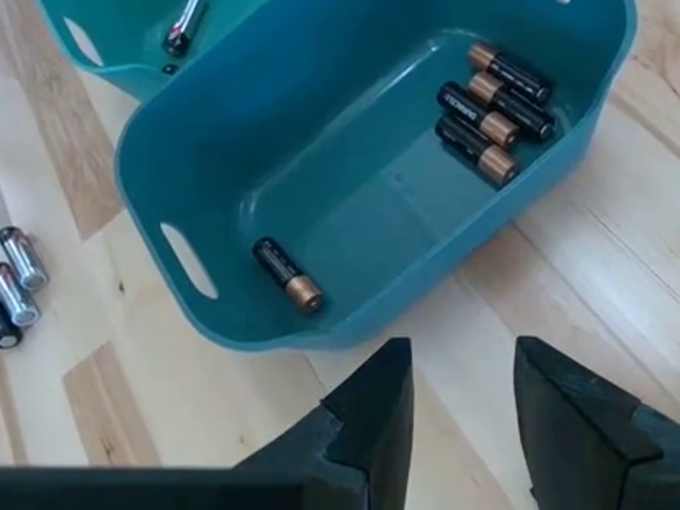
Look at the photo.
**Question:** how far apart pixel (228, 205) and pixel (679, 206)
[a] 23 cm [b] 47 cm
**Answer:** a

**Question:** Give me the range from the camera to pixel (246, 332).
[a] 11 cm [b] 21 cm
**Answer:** b

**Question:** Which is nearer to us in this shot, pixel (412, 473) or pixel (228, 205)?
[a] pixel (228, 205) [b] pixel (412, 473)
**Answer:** b

